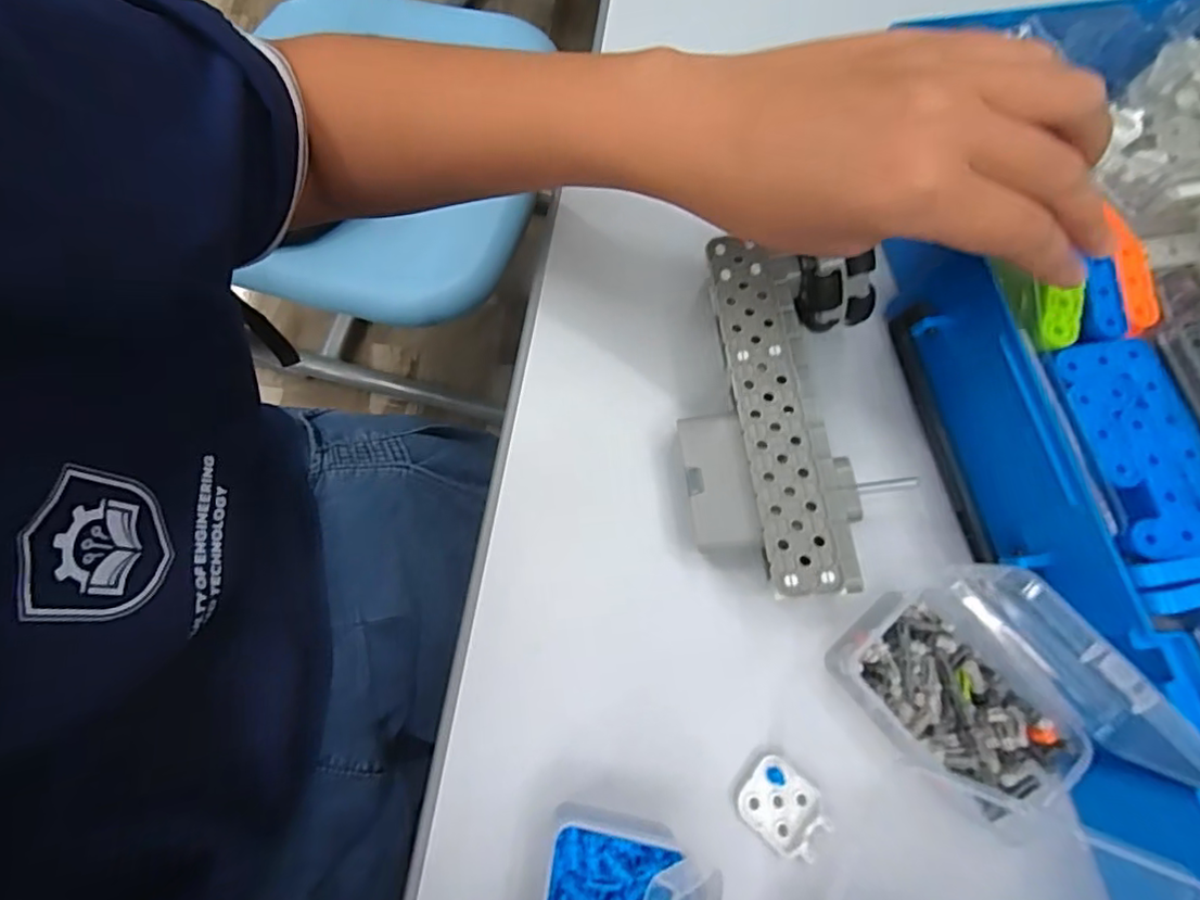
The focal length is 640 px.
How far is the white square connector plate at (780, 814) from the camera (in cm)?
23.7
